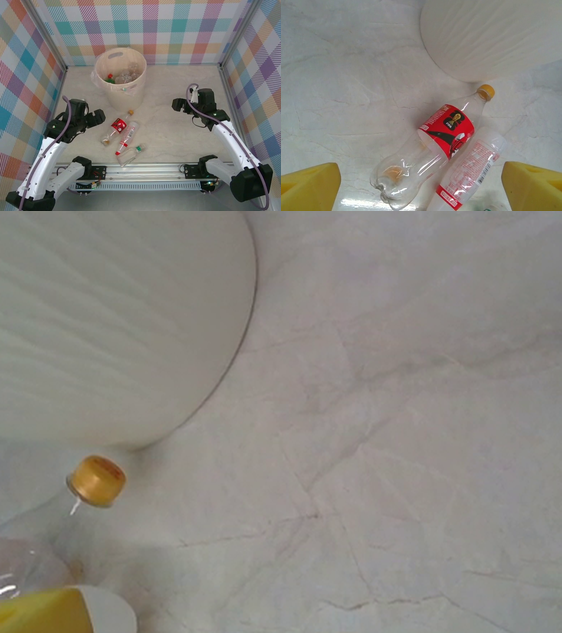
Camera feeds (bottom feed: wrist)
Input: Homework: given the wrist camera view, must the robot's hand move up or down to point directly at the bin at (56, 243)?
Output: up
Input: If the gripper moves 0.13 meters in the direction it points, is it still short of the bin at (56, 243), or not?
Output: Yes
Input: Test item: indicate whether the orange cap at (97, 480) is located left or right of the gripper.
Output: left
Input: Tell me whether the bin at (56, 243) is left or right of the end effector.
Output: left
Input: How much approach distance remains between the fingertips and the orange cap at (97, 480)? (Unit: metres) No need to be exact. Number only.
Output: 0.22
